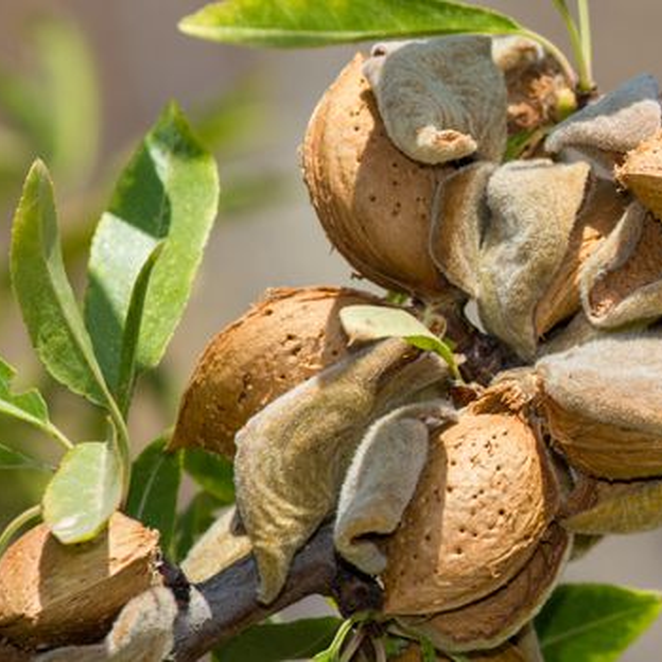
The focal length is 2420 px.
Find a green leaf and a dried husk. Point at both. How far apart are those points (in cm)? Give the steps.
Green leaf: pixel (135, 233), depth ~ 36.8 cm
Dried husk: pixel (316, 447), depth ~ 32.7 cm
Offset in the image plane ~ 4.2 cm
Depth offset = 36.8 - 32.7 = 4.1 cm
Total distance = sqrt(offset in the image plane**2 + depth offset**2) = sqrt(4.2**2 + 4.1**2) = 5.9 cm
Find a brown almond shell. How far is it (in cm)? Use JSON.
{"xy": [371, 190], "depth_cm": 34.2}
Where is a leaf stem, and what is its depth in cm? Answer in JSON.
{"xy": [12, 534], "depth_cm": 34.5}
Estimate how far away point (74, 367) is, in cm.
34.3
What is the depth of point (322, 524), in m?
0.340
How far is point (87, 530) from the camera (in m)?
0.311
